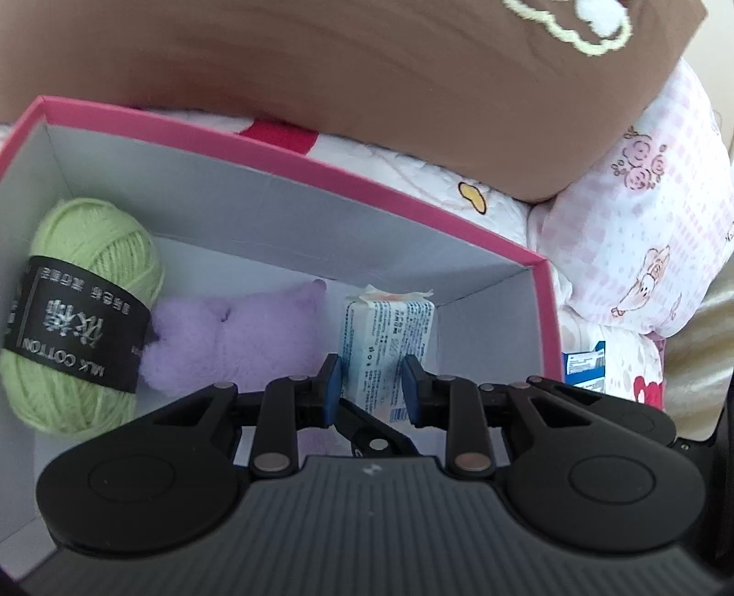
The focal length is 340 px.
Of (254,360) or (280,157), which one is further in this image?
(254,360)

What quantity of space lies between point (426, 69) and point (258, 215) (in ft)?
0.529

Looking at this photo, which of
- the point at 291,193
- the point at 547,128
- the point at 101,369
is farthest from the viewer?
the point at 547,128

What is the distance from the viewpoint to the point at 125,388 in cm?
12.2

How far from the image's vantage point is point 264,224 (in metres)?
0.175

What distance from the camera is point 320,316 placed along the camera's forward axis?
20.9cm

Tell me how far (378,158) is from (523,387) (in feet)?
0.810

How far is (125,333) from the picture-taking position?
12.3cm

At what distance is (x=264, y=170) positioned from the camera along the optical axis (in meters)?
0.136

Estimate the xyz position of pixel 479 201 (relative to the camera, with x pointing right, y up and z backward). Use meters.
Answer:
(0.116, 0.086, -0.345)

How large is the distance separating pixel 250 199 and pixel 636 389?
63.5 cm

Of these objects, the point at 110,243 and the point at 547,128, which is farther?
the point at 547,128

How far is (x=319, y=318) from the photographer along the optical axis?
0.683 feet

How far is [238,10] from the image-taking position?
147 mm

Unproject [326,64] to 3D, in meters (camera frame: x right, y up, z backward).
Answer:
(-0.030, 0.149, -0.198)

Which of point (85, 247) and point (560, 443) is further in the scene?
point (85, 247)

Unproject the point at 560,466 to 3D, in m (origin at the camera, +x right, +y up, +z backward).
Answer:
(0.038, -0.037, -0.053)

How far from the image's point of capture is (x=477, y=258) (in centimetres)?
19.5

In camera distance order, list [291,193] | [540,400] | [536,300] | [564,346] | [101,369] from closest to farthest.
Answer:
[540,400]
[101,369]
[291,193]
[536,300]
[564,346]

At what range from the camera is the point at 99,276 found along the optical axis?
109 millimetres

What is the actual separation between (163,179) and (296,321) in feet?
0.345

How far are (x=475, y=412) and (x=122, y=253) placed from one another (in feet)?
0.493

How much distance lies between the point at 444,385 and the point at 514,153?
0.908ft
